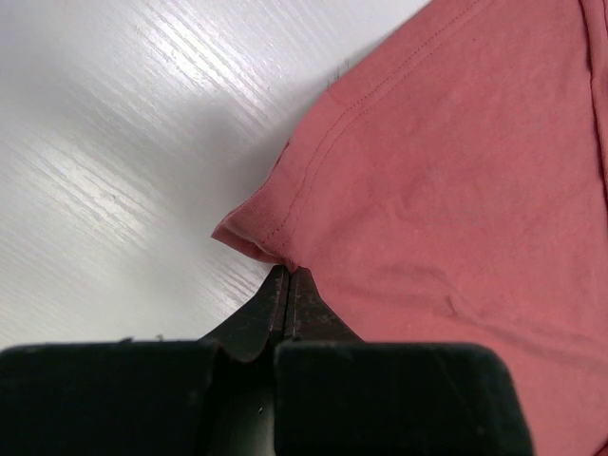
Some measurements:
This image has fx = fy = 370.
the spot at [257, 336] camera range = 82 millimeters
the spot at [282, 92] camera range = 181 millimeters
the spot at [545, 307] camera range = 258 millimeters
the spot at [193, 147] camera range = 179 millimeters
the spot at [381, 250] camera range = 209 millimeters
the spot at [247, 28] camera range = 169 millimeters
